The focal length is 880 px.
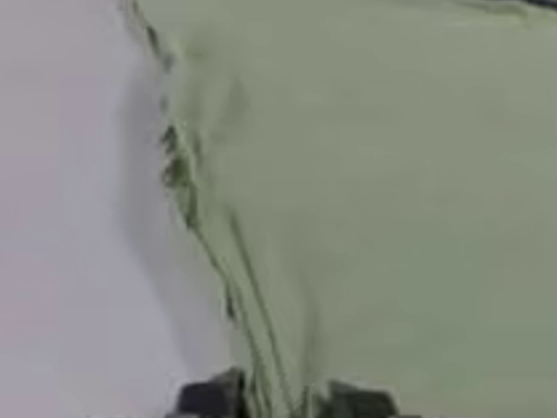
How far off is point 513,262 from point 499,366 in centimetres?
7.0

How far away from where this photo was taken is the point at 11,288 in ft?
0.847

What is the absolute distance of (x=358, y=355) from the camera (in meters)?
0.273

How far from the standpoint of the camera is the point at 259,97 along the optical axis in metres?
0.407

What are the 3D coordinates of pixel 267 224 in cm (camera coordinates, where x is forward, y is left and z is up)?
(31.7, 0.4, -0.6)

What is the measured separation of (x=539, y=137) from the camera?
45.4cm

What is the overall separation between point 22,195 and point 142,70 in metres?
0.128

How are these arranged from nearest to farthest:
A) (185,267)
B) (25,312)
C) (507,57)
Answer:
(25,312) → (185,267) → (507,57)

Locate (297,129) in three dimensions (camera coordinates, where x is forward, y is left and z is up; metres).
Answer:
(0.390, -0.008, 0.035)

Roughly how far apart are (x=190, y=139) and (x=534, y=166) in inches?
6.80

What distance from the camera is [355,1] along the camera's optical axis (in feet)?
1.870

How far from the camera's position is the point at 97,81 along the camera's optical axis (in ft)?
1.268

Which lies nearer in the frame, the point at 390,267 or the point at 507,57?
the point at 390,267

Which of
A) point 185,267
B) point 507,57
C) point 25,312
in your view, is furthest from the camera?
point 507,57

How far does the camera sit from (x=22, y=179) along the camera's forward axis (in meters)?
0.307

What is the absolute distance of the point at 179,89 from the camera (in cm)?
38.6

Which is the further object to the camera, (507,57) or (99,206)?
(507,57)

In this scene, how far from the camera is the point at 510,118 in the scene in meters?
0.465

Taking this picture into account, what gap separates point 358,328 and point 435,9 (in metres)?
0.372

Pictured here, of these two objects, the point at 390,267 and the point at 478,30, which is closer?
the point at 390,267

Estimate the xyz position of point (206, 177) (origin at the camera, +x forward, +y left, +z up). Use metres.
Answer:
(0.328, 0.027, 0.012)

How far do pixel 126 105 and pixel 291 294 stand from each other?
0.451 feet

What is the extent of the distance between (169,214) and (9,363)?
0.095m
